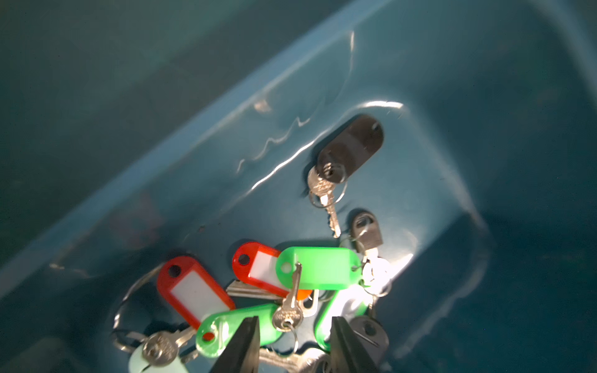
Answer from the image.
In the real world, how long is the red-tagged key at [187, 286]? Approximately 3cm.
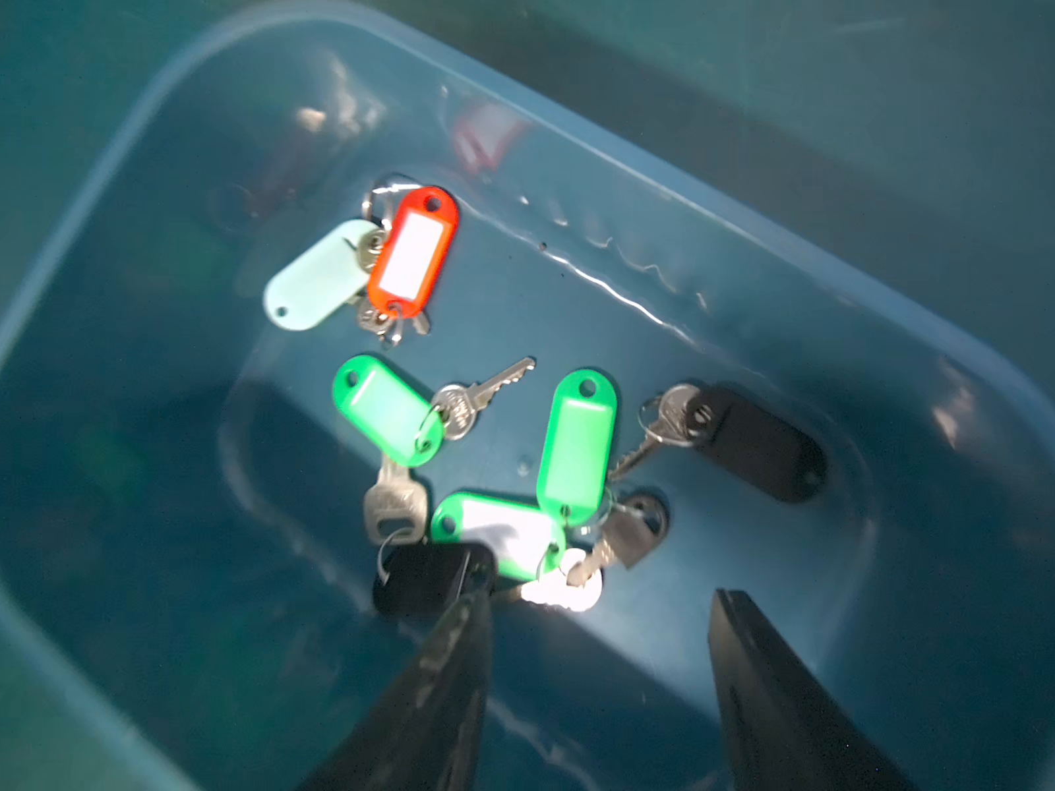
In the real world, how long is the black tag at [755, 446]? Approximately 5cm.
